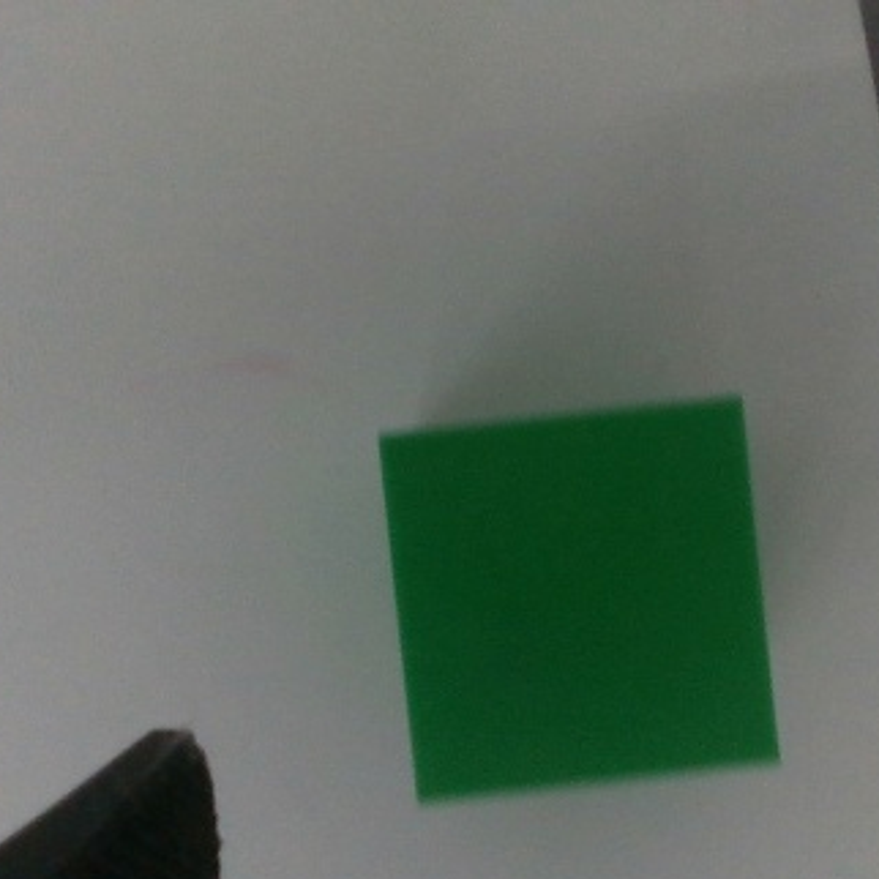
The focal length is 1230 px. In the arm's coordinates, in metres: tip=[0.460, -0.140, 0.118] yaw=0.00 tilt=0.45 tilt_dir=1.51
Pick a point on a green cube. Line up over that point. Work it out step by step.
Green cube: pixel (577, 596)
Spot straight below the gripper: (559, 775)
Gap right in the image ~ 0.002 m
Gap up in the image ~ 0.024 m
Image right, in the arm's axes = (cos(yaw), sin(yaw)) = (cos(0.00), sin(0.00)) = (1.000, 0.000)
Image up, in the arm's axes = (-sin(yaw), cos(yaw)) = (0.000, 1.000)
Move = gap right * image right + gap up * image up = 0.002 * (1.000, 0.000) + 0.024 * (0.000, 1.000) = (0.002, 0.024) m
Target = tip + move = (0.460, -0.140) + (0.002, 0.024) = (0.462, -0.116) m
Length of the move = sqrt(0.002**2 + 0.024**2) = 0.024 m
Lined up to begin with (within 0.02 m)? 0.024 >= 0.02, so no
